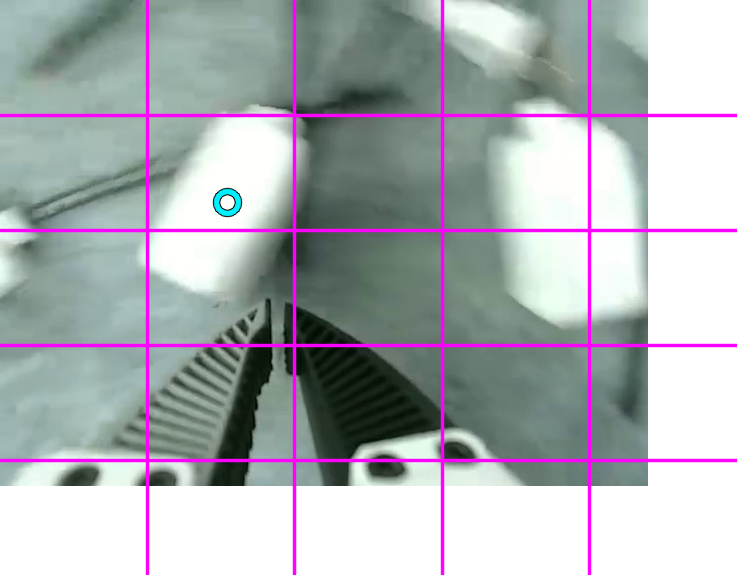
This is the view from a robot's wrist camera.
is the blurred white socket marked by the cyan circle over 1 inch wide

Yes.

